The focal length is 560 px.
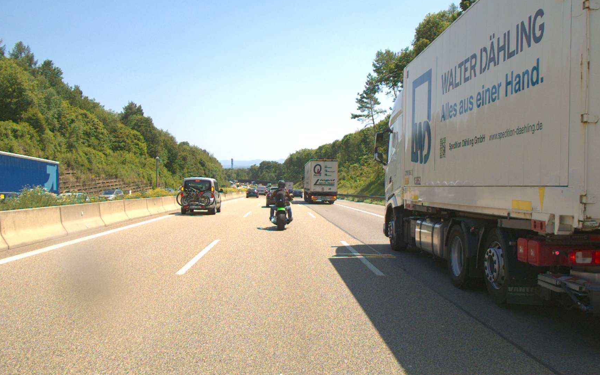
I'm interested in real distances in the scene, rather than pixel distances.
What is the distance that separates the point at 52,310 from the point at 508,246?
5583mm

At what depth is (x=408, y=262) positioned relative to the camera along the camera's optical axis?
11226 millimetres

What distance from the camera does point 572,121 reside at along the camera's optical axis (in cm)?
531

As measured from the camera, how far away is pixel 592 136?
4991mm

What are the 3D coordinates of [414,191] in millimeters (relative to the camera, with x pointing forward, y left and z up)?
(11361, -2315, -73)

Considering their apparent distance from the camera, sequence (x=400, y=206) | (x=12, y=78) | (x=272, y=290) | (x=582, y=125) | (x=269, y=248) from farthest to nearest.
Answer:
(x=12, y=78) > (x=269, y=248) > (x=400, y=206) > (x=272, y=290) > (x=582, y=125)

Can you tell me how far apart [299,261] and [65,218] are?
28.0ft

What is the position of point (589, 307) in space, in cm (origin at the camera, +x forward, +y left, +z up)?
(552, -282, -112)

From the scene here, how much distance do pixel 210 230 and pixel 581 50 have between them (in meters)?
14.7

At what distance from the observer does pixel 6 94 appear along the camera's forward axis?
71.0 meters

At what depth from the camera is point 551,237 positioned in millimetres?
6222

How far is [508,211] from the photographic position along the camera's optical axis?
695cm

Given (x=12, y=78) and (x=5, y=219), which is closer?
(x=5, y=219)

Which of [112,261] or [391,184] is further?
[391,184]

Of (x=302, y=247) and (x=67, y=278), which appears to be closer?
(x=67, y=278)

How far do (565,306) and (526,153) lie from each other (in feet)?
5.32

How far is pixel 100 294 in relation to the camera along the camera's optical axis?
25.3ft

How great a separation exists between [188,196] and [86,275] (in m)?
18.2

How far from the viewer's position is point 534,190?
6129 millimetres

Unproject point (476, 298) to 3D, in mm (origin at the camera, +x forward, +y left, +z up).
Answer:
(7794, -2437, -1457)

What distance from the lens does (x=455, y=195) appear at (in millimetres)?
8807

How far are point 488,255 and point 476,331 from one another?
1772 millimetres

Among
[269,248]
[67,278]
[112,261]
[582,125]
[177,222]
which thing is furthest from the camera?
[177,222]
